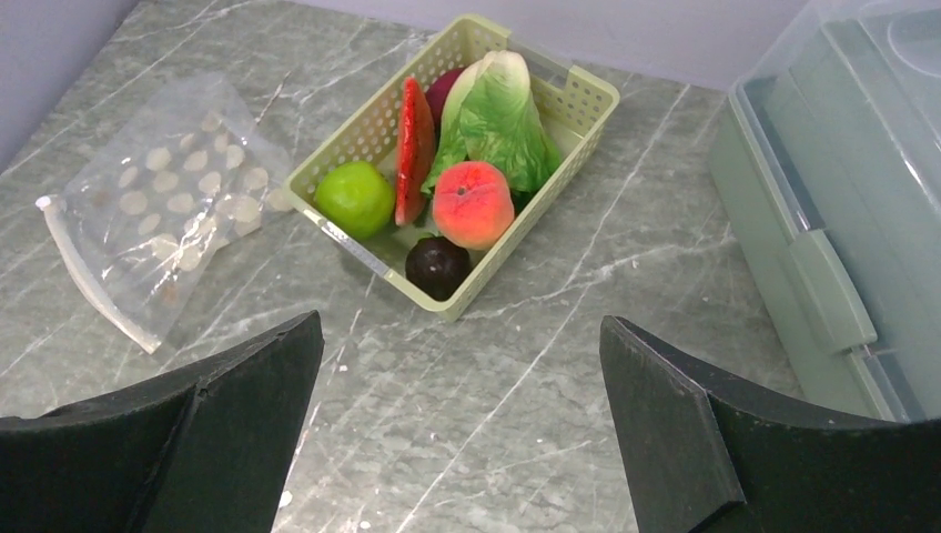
> side-to-side offset of the pale green basket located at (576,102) from fingertips
Measure in cm. Format: JSON Positive means right.
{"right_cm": 11.1}
> What's the approach distance from the fingertips to the pale green basket, in cm? Format: JSON
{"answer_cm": 39.3}
